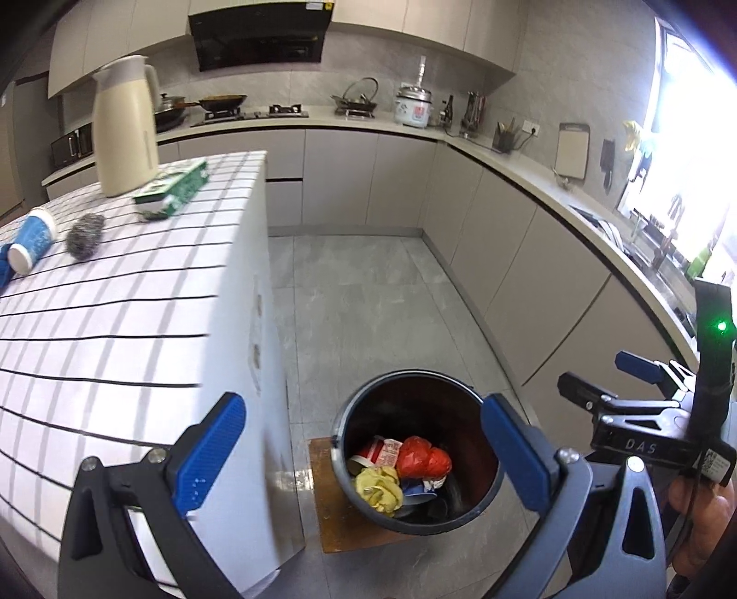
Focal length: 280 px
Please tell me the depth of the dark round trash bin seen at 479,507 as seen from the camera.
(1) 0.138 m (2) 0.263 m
(2) 0.263 m
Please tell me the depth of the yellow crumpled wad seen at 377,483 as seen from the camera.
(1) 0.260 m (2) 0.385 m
(2) 0.385 m
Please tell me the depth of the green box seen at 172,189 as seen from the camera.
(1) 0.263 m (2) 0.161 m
(1) 0.263 m
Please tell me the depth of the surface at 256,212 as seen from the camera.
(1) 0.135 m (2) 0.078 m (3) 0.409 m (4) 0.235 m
(3) 0.409 m
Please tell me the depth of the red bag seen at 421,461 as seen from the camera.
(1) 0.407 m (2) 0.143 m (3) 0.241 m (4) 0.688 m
(1) 0.407 m
